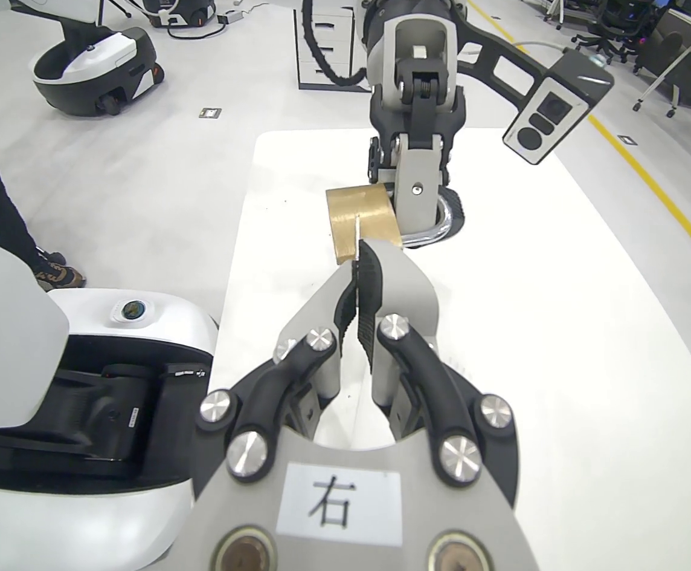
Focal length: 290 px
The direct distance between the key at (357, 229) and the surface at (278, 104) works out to 7.1 feet.
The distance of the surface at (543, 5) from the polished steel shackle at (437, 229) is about 20.1 feet.
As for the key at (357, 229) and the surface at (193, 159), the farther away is the surface at (193, 159).
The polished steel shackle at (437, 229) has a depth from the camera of 0.5 feet.
